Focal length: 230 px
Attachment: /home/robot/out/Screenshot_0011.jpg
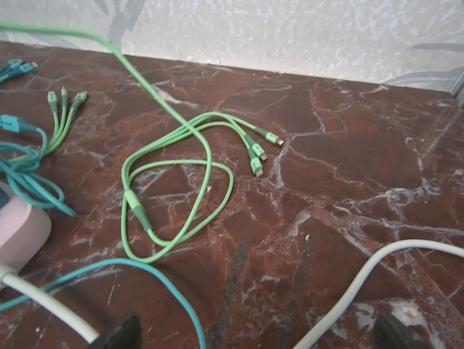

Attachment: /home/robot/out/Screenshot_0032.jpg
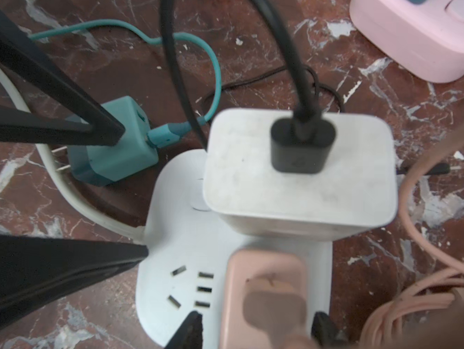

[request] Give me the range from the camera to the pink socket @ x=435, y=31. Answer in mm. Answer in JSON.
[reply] {"answer_mm": 133}
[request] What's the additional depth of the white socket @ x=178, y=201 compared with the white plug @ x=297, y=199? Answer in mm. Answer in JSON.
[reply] {"answer_mm": 66}
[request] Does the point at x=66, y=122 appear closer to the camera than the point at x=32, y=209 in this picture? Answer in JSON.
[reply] {"answer": true}
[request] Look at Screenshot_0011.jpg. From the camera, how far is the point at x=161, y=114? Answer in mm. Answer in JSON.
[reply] {"answer_mm": 312}
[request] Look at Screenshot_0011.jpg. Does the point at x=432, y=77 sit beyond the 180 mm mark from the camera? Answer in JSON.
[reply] {"answer": true}
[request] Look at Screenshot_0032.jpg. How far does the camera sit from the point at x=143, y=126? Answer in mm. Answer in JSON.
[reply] {"answer_mm": 164}
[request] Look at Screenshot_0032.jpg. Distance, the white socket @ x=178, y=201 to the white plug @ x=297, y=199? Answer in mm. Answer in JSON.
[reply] {"answer_mm": 82}
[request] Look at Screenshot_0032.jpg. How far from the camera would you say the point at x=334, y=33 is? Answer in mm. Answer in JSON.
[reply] {"answer_mm": 179}
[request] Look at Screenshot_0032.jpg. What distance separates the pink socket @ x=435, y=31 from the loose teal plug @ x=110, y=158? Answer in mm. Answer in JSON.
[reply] {"answer_mm": 207}
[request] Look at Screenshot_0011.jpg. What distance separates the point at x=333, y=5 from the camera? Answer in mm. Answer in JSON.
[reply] {"answer_mm": 351}
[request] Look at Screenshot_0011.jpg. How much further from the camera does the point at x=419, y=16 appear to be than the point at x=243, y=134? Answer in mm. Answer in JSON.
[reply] {"answer_mm": 57}
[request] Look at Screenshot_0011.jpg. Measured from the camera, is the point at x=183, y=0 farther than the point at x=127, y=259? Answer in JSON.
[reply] {"answer": true}
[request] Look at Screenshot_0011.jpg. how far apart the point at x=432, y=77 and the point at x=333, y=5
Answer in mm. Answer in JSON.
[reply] {"answer_mm": 210}
